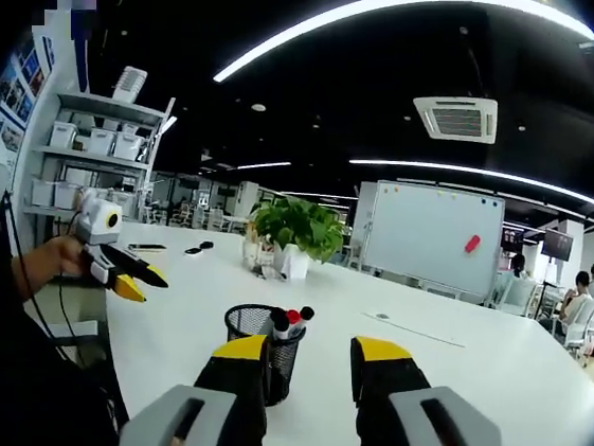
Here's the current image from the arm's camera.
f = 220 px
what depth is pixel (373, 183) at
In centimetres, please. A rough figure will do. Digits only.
484
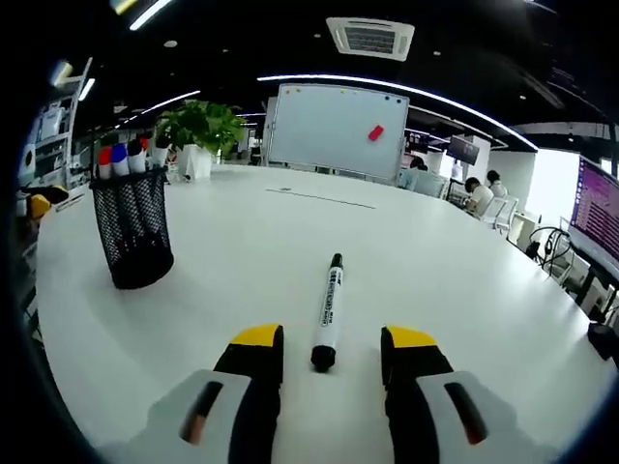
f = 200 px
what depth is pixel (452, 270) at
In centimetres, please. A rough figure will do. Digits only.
19
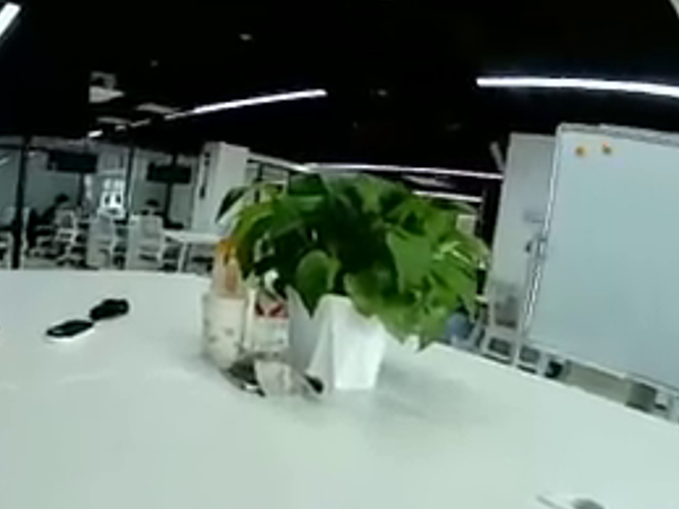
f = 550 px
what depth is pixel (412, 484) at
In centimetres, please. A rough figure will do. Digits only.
47
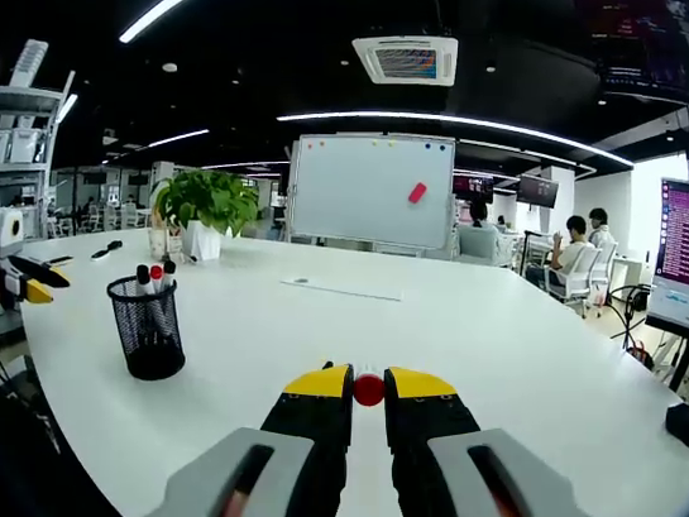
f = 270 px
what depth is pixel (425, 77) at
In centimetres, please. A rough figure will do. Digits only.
228
